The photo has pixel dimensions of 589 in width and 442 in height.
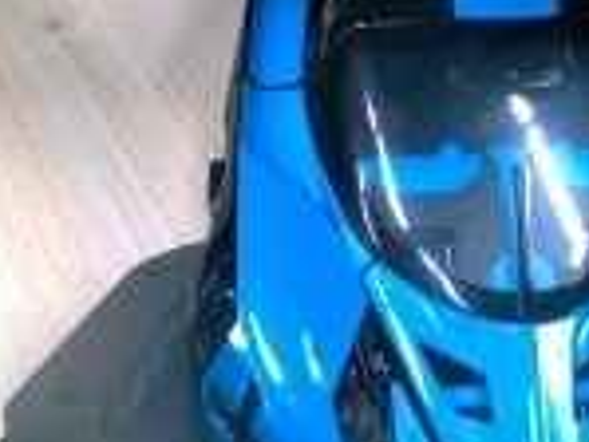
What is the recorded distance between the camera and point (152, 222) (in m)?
0.125

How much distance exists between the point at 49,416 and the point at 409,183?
35 mm

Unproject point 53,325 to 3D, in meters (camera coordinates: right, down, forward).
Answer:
(-0.031, 0.014, 0.119)

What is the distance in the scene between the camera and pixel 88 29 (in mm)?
148

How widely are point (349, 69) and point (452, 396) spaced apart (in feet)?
0.107

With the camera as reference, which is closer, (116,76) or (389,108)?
(389,108)

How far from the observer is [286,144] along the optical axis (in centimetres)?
8.4

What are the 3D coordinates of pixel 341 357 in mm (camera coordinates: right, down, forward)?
(4, 12, 73)

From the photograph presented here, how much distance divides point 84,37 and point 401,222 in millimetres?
88

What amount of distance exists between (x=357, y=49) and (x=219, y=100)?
0.056 m

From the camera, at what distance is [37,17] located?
15.1cm

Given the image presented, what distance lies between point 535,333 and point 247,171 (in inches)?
1.22

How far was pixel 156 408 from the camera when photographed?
0.238 feet

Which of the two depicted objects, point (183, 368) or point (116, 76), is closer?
point (183, 368)

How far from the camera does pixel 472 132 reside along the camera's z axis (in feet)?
0.255

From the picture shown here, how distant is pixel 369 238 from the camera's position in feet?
0.253

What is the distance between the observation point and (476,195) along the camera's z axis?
0.248 feet

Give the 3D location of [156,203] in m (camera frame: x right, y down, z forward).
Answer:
(-0.019, -0.002, 0.127)

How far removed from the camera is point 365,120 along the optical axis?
0.081 m
